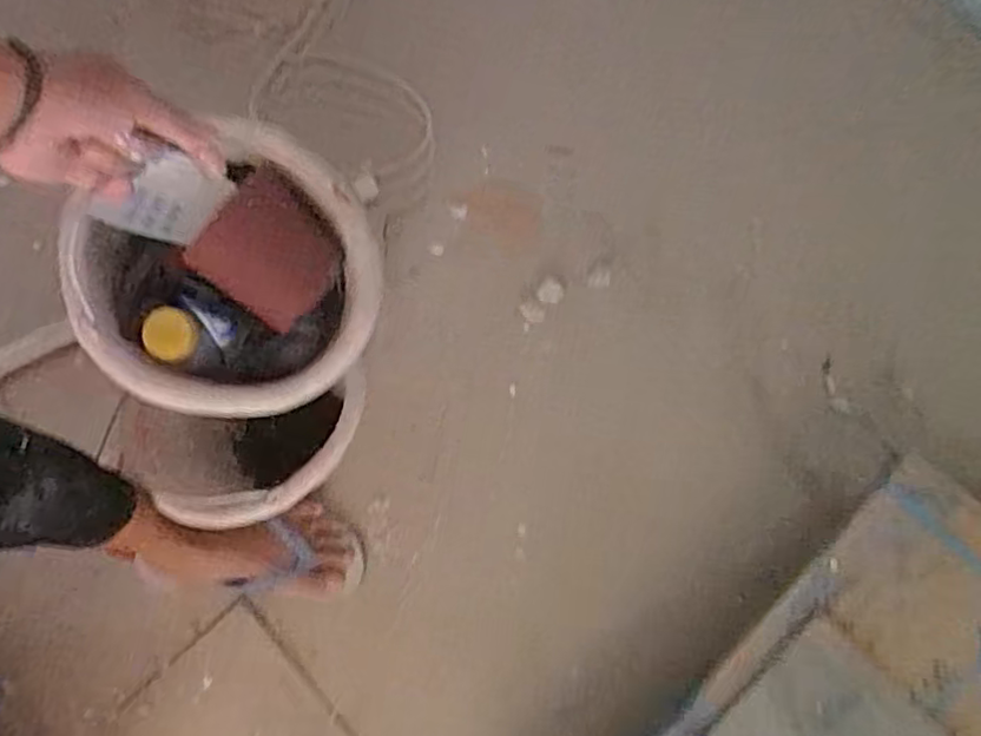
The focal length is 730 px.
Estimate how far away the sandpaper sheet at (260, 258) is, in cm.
63.3
